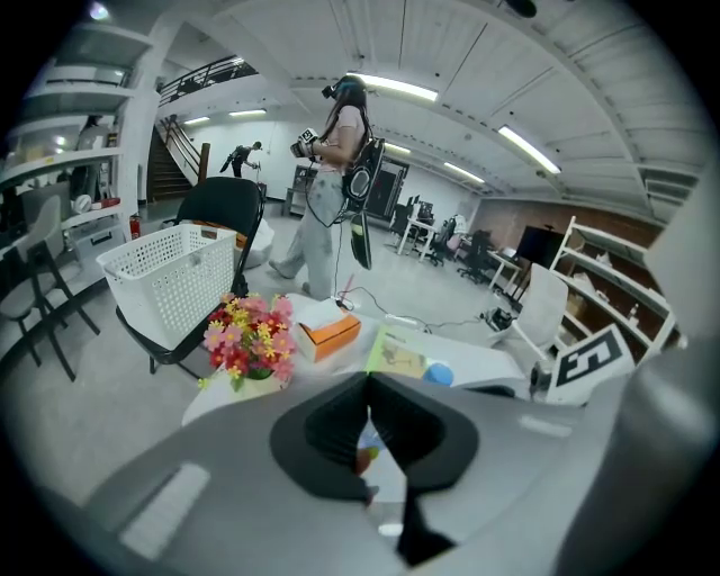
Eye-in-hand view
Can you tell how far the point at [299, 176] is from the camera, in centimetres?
About 351.6 centimetres.
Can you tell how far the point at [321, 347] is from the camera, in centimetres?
About 35.6 centimetres.
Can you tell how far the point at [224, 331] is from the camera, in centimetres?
About 18.2 centimetres.
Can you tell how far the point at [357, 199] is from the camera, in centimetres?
About 92.3 centimetres.
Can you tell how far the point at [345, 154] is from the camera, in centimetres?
About 78.7 centimetres.
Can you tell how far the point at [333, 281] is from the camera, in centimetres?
About 166.2 centimetres.
